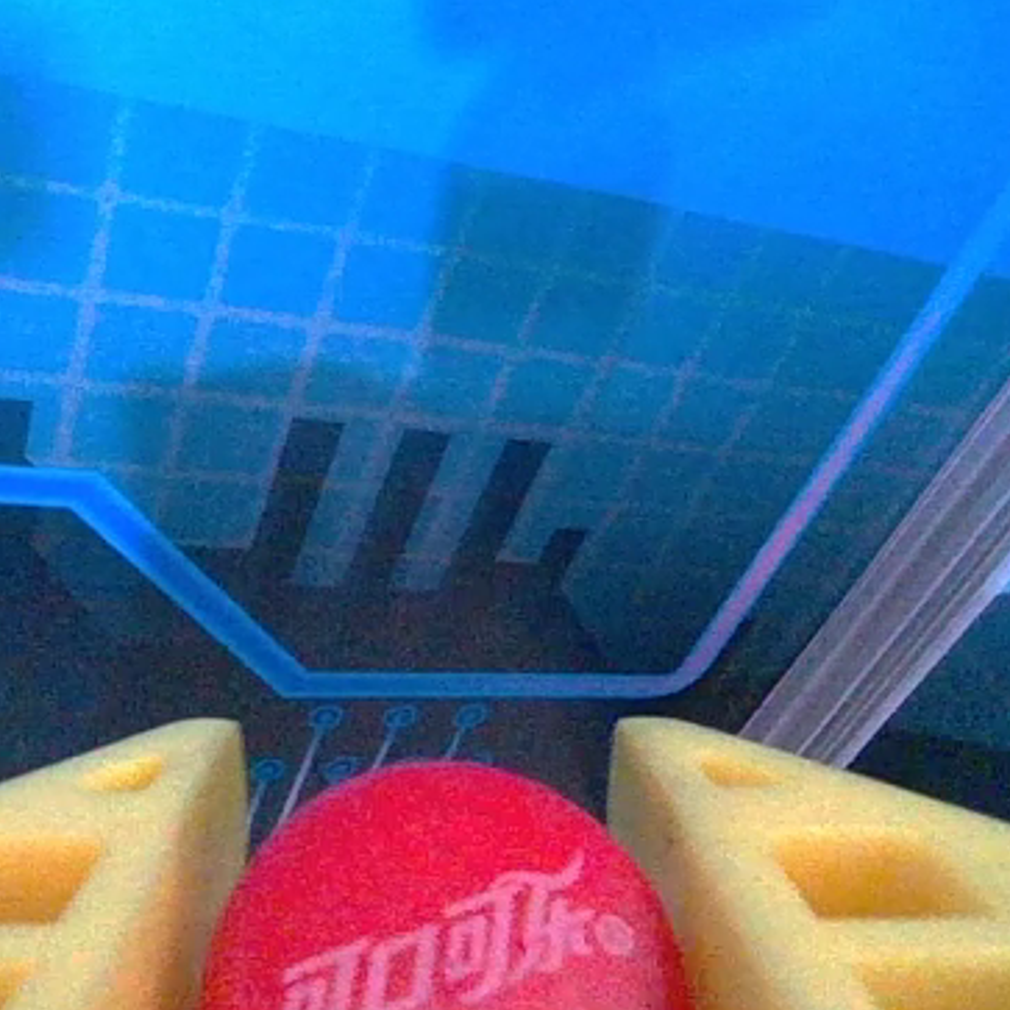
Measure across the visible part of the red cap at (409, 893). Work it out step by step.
Actual size ~ 2.8 cm
Opposite edges: (235, 893), (652, 893)
Size in the image = 652 - 235 = 417 px
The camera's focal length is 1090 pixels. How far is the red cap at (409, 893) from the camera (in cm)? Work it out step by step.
Distance = focal length * actual size / size in the image = 1090 * 2.8 / 417 = 7.3 cm
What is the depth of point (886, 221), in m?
0.400
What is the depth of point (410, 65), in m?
0.320
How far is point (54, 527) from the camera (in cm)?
39.1
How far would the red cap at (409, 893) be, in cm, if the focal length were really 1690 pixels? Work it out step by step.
Distance = focal length * actual size / size in the image = 1690 * 2.8 / 417 = 11.3 cm
